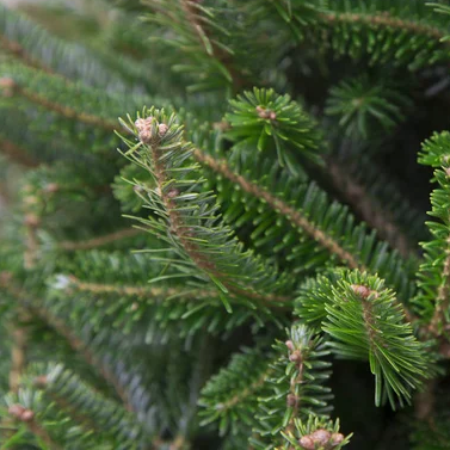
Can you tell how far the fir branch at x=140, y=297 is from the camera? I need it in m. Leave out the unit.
0.385

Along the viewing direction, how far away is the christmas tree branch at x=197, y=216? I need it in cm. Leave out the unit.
33.0

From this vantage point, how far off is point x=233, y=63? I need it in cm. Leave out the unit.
39.5

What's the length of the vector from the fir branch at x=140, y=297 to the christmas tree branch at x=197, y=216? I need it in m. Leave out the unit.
0.070

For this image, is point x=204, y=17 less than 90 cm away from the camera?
yep

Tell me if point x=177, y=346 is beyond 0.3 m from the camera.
yep

